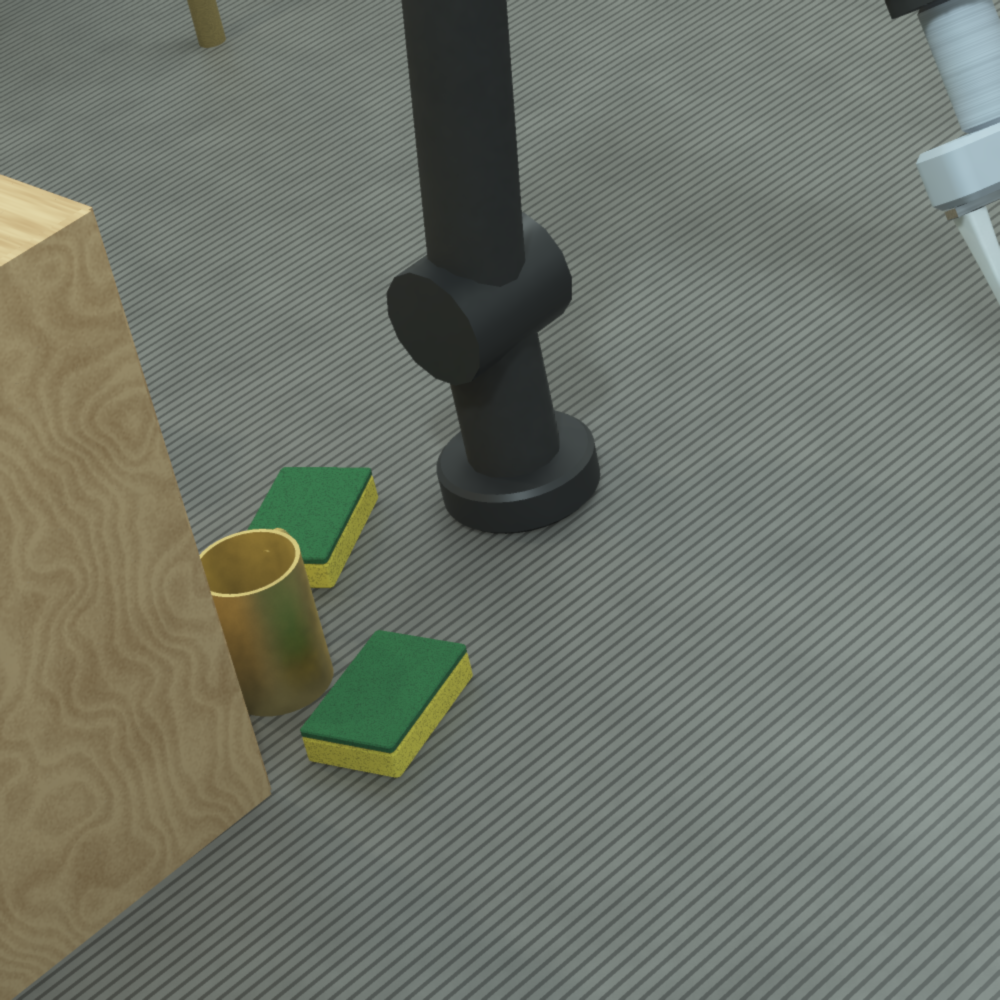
the mug located at (268, 620) observed depth	1.8 m
the sponge located at (387, 703) compared to the spot at (123, 81), nearer	The sponge located at (387, 703)
Euclidean the mug located at (268, 620)–the sponge located at (387, 703)	0.1 m
front-most of the spot at (236, 241), the spot at (517, 257)	The spot at (517, 257)
the spot at (414, 70) camera depth	1.8 m
